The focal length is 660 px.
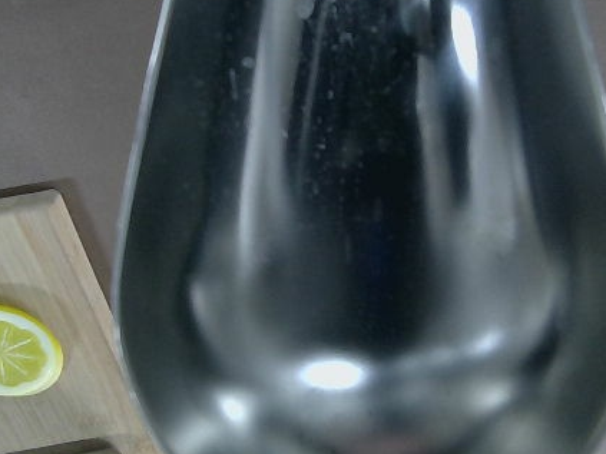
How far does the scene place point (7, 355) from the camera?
37.0 cm

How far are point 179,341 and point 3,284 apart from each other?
226 mm

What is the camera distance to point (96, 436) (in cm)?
42.8

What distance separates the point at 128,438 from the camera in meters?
0.430

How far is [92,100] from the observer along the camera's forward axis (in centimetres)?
32.9

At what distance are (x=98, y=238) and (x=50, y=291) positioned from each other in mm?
39

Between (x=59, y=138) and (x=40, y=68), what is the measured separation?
3.6 centimetres

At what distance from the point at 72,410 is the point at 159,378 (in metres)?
0.273

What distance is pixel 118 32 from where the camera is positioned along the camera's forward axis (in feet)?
1.023

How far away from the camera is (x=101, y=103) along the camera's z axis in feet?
1.082

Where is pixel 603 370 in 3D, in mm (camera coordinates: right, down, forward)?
(84, 40, 183)

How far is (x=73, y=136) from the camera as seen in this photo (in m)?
0.339

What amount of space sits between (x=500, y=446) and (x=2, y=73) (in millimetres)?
279

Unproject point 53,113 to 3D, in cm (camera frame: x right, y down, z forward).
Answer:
(-12.3, -5.6, 33.2)

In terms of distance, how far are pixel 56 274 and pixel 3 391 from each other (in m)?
0.080

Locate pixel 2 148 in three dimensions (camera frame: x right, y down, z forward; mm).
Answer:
(-153, -40, 341)

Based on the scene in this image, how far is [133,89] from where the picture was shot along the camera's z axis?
326mm

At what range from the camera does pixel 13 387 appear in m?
0.378
